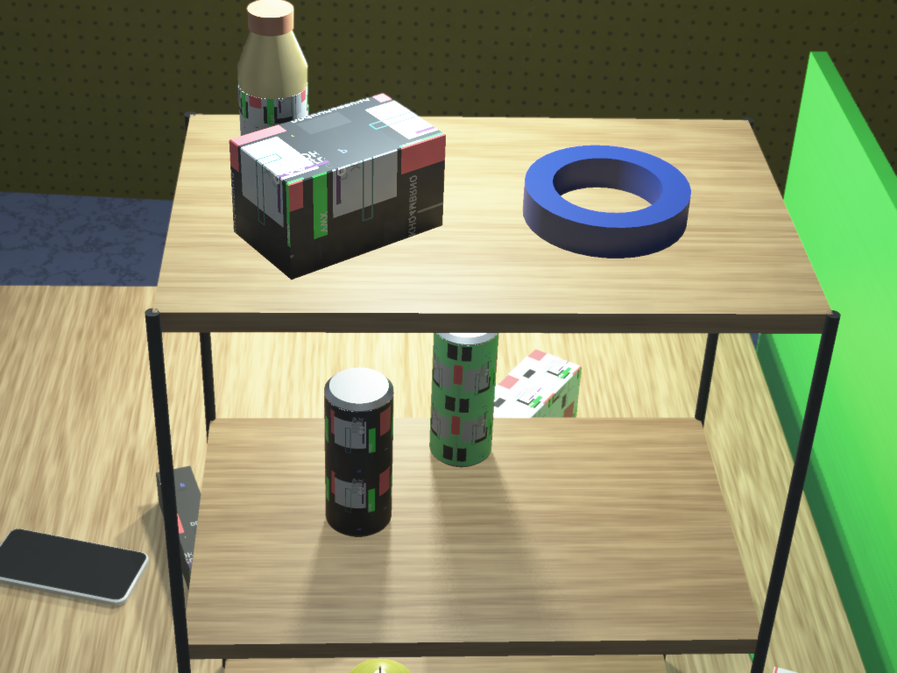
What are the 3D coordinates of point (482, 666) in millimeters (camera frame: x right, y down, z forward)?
(33, 323, 1526)

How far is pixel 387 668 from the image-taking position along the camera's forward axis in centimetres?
142.5

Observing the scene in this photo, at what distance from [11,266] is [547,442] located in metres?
2.615

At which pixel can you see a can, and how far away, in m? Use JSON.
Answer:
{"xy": [358, 451], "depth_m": 1.185}

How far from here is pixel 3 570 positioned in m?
1.620

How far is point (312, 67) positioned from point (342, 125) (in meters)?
2.774

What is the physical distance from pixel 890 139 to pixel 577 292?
2.993 meters

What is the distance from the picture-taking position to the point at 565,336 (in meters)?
2.018

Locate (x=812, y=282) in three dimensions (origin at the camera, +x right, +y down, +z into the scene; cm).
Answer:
(23.9, -3.5, 102.6)

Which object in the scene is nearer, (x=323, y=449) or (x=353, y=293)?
(x=353, y=293)

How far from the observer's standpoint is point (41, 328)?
6.539 ft

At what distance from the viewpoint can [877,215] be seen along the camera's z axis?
5.508 ft

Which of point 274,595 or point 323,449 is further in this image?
point 323,449

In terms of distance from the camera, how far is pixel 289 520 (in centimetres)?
125.3

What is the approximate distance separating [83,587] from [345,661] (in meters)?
0.292

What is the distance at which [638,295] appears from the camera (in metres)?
1.006

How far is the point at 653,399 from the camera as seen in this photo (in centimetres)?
191.5

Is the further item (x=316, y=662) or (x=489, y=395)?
(x=316, y=662)
